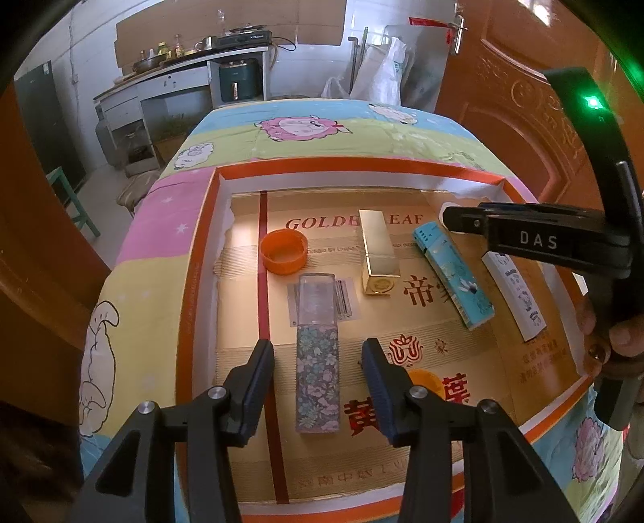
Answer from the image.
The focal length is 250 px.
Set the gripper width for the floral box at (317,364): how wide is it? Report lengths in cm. around 1.9cm
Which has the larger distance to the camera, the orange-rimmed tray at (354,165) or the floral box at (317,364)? the orange-rimmed tray
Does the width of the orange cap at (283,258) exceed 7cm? no
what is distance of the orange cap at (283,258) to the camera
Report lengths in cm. around 15.9cm
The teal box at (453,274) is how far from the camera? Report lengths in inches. around 5.7in
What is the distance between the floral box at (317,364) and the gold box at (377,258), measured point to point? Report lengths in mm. around 70mm
